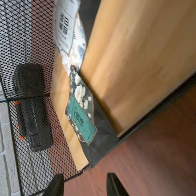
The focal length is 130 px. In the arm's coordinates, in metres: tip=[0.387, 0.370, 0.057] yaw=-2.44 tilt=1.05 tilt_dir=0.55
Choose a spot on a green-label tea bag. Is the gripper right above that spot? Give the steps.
Green-label tea bag: pixel (81, 118)
Going straight down, the gripper lands at: (129, 161)
Offset right in the picture ≈ -0.056 m
Offset up in the picture ≈ 0.025 m
Picture right, in the arm's axes = (cos(yaw), sin(yaw)) = (cos(-2.44), sin(-2.44)) = (-0.764, -0.645)
Picture up, in the arm's axes = (-sin(yaw), cos(yaw)) = (0.645, -0.764)
Move = offset right · picture right + offset up · picture up = -0.056 · (-0.764, -0.645) + 0.025 · (0.645, -0.764) = (0.059, 0.017) m
Target = tip + move = (0.387, 0.370) + (0.059, 0.017) = (0.446, 0.387) m
Length of the move = √(0.059² + 0.017²) = 0.061 m
Lined up (within 0.02 m)? 0.061 ≥ 0.02, so no
